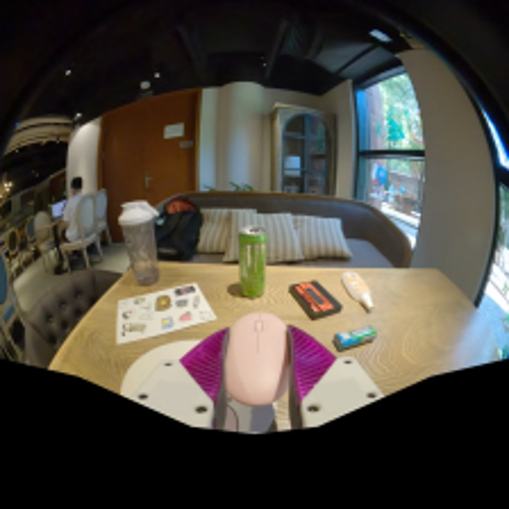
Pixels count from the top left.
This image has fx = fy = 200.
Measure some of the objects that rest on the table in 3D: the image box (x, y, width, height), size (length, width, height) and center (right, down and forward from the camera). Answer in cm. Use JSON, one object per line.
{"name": "battery pack", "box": [332, 325, 45, 27], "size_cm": [8.9, 2.7, 2.2], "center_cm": [18.4, 15.4, 30.1]}

